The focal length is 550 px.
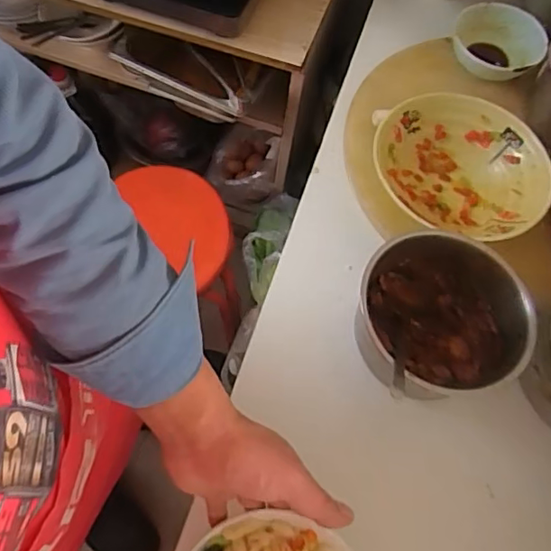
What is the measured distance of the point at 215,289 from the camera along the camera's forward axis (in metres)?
0.975

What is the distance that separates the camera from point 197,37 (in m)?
0.753

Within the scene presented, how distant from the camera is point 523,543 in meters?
0.564

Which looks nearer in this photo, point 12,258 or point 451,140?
point 12,258

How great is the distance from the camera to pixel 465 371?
557mm

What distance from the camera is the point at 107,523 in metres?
1.157

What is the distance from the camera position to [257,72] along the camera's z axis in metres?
0.850

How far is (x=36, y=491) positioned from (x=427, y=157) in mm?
528

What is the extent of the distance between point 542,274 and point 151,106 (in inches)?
33.89

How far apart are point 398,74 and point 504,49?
0.154 m

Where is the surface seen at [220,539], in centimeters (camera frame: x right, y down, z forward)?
(-4.7, 20.7, 48.6)

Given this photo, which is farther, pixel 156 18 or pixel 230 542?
pixel 156 18

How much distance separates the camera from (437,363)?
0.556m

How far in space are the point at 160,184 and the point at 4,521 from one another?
0.728m

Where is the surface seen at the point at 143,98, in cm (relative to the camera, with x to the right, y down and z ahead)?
(-29.4, -39.6, 115.6)

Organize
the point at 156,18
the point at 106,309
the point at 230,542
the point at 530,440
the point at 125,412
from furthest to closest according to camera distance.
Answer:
the point at 156,18 > the point at 125,412 > the point at 530,440 > the point at 230,542 > the point at 106,309

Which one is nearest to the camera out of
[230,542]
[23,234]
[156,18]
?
[23,234]

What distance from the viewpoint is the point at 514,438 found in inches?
23.22

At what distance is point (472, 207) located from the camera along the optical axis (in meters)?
0.646

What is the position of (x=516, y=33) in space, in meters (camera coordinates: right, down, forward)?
(0.319, -0.323, 0.713)

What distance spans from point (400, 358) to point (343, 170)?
239mm

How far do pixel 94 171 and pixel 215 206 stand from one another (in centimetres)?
65.5

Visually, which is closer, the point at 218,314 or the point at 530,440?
the point at 530,440
